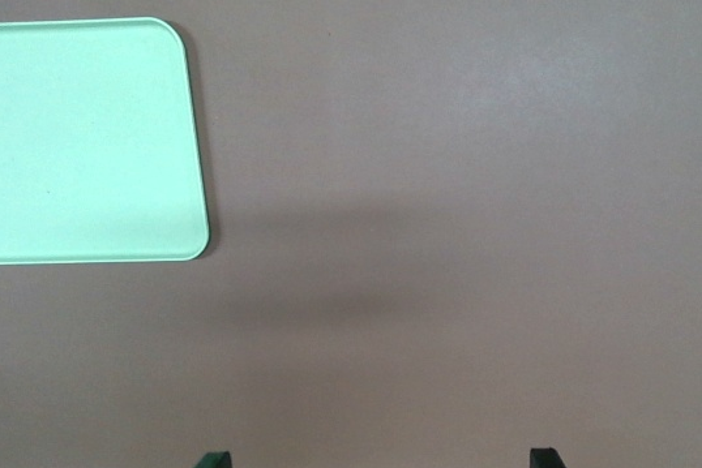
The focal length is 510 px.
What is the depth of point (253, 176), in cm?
57.6
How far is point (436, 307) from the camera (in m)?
0.605
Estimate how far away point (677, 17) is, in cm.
51.2
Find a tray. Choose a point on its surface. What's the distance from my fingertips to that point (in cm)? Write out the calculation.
Where the fingertips would meet: pixel (382, 456), depth ≈ 16.4 cm
Tray: pixel (97, 163), depth ≈ 57.8 cm
Ahead = object depth - fingertip depth = 57.8 - 16.4 = 41.4 cm
Right of the fingertips ≈ -35.7 cm
Down from the fingertips ≈ -18.7 cm
Distance = sqrt(ahead^2 + right^2 + down^2) = sqrt(41.4^2 + (-35.7)^2 + (-18.7)^2) = 57.8 cm
